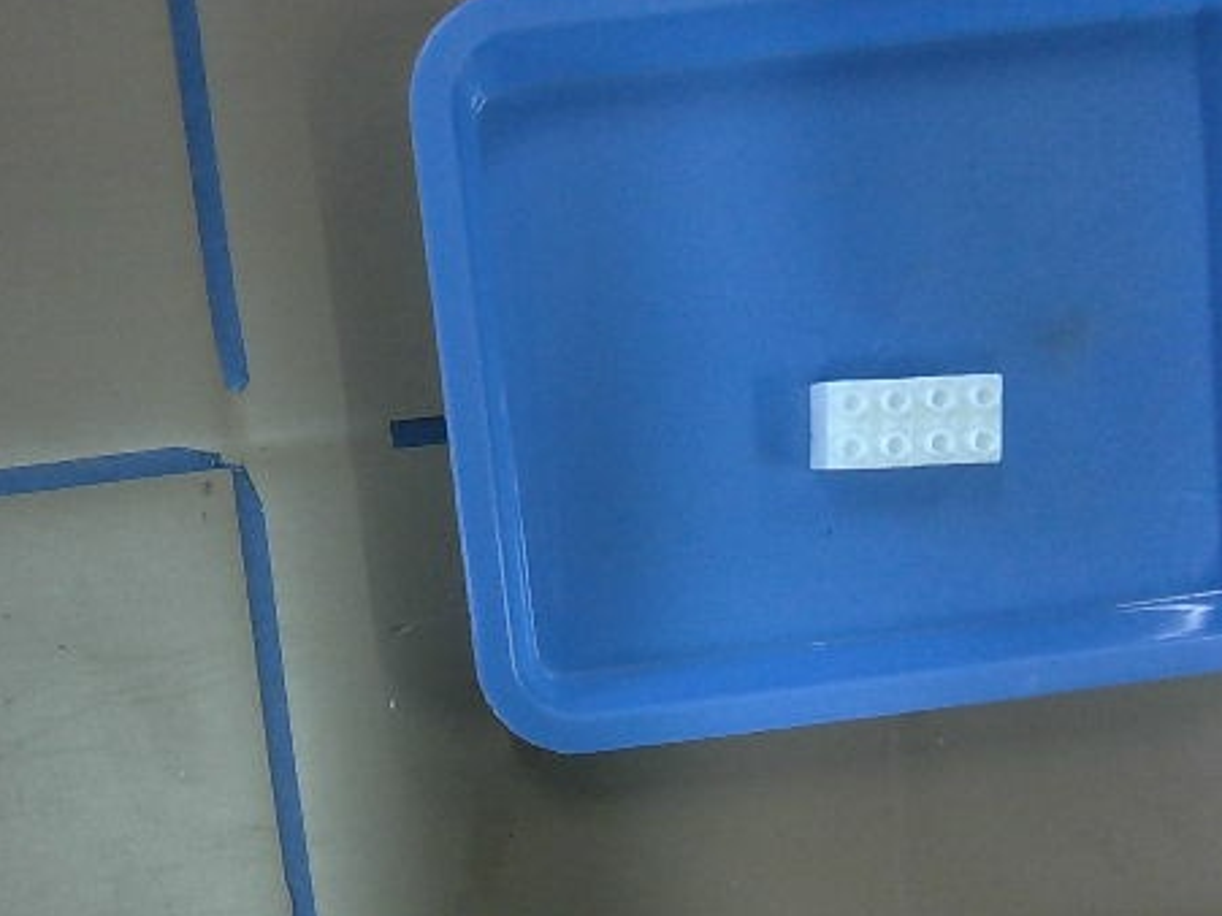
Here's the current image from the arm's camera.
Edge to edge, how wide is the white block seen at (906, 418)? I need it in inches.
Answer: Width-wise, the white block seen at (906, 418) comes in at 1.2 inches.
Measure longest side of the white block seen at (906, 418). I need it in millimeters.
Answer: Taking its longest dimension, the white block seen at (906, 418) measures about 68 millimeters.
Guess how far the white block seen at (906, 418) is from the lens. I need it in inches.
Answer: Measured from the camera, the white block seen at (906, 418) is 17.9 inches away.
